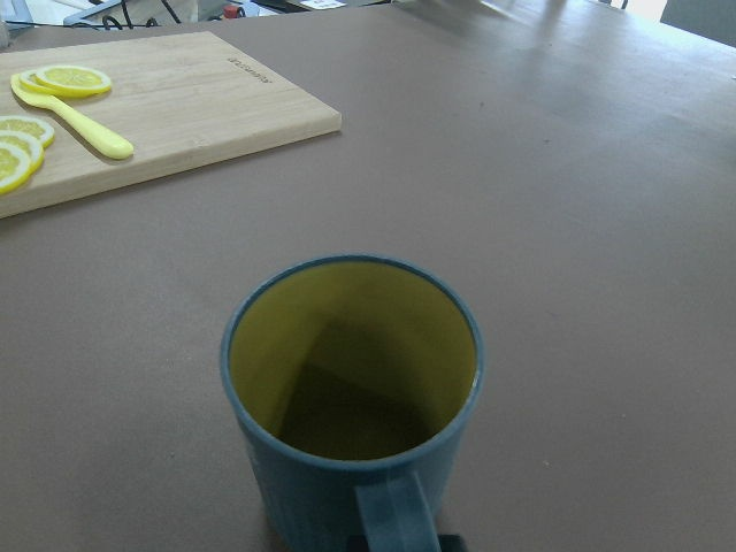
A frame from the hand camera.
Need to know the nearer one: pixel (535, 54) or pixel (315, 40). Pixel (315, 40) is the nearer one.
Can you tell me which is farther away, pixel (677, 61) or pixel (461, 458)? Pixel (677, 61), it's more distant.
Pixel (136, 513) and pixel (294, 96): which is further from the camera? Pixel (294, 96) is the more distant one.
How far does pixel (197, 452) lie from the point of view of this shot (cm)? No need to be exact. It's about 24 centimetres away.
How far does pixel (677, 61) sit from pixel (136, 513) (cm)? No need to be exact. I get 103 centimetres.
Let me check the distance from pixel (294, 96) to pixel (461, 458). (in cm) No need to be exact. Roughly 38 centimetres.
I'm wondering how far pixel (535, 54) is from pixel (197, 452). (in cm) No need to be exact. 77 centimetres or so.
